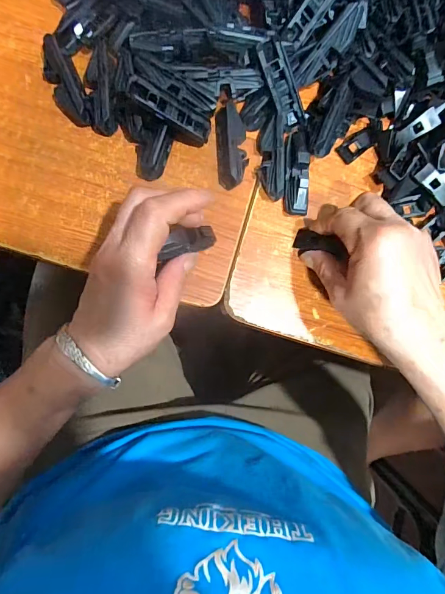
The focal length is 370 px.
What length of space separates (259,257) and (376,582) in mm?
232

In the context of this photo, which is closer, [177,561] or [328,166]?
[177,561]

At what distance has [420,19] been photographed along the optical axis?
0.351 m

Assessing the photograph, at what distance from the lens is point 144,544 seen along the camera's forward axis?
0.680 feet

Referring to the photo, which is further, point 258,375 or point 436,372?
point 258,375

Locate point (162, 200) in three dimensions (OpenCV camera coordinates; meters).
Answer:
(-0.038, -0.061, 0.237)

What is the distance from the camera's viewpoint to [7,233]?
301 millimetres

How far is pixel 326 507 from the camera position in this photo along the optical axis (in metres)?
0.254

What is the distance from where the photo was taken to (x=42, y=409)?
24.4 cm

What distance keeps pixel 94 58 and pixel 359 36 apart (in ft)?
0.769

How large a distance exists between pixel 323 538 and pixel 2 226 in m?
0.320

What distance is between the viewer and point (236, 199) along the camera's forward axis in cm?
33.1

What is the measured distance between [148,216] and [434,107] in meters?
0.291

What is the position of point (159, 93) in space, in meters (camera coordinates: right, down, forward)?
(-0.050, -0.162, 0.296)

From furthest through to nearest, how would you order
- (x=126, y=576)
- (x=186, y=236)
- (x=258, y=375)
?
(x=258, y=375)
(x=186, y=236)
(x=126, y=576)

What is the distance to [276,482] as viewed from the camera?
283 millimetres

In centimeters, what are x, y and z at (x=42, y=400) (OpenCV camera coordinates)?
(-11.8, 6.8, 24.4)

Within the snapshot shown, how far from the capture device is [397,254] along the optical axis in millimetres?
252

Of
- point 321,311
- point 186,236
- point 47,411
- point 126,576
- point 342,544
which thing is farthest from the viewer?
point 321,311

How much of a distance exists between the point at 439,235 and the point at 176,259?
24.3 centimetres

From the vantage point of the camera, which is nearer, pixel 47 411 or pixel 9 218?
pixel 47 411

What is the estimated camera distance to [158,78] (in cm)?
30.6

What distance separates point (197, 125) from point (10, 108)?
0.515 ft
